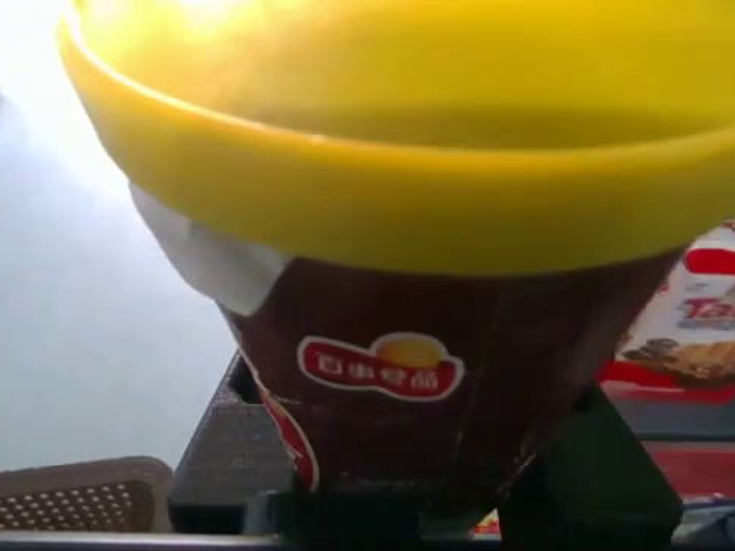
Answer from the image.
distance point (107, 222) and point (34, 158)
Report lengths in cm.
49 cm.
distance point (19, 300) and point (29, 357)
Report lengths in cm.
21 cm.
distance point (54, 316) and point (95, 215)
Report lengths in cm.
41 cm.
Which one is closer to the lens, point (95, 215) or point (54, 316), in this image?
Point (54, 316).
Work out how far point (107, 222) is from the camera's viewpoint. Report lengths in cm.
162 cm.
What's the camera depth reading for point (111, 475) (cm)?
35 cm.
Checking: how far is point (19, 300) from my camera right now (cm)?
139 cm.
